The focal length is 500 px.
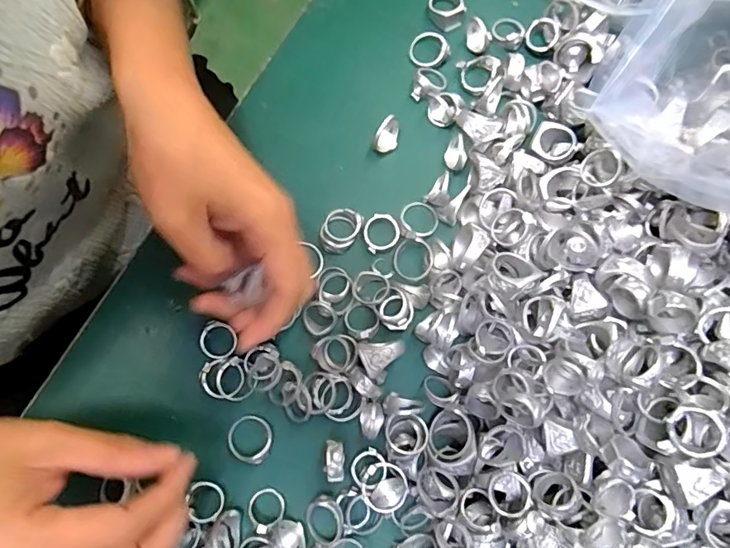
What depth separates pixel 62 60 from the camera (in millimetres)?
211

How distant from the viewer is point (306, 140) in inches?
12.60

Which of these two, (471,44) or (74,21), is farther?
(471,44)

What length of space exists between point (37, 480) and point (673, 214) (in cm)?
32.8

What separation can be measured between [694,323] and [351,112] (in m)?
0.228

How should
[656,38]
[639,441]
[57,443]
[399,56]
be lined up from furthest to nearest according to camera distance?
[399,56]
[656,38]
[639,441]
[57,443]

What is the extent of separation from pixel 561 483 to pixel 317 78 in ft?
0.908

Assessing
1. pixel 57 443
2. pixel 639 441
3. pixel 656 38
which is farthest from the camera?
pixel 656 38

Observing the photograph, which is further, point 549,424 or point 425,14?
point 425,14

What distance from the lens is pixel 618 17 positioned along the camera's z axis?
31.2 centimetres

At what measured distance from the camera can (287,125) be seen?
321 millimetres

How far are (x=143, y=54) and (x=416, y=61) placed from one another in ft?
0.563

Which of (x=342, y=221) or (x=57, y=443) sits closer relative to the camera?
(x=57, y=443)

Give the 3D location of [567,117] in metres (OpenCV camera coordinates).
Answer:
(0.123, -0.095, 0.304)

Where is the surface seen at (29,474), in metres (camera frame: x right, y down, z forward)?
(-0.138, 0.082, 0.205)

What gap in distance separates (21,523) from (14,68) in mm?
171

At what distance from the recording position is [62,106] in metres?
0.211

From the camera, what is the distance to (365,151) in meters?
0.322

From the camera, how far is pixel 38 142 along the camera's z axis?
8.11 inches

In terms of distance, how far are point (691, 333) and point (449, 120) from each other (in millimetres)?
180

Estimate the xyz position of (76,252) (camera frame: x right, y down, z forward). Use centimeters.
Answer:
(-17.9, -1.3, 30.9)

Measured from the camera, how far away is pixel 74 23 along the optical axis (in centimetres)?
22.1

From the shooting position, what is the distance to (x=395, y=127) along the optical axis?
1.017ft
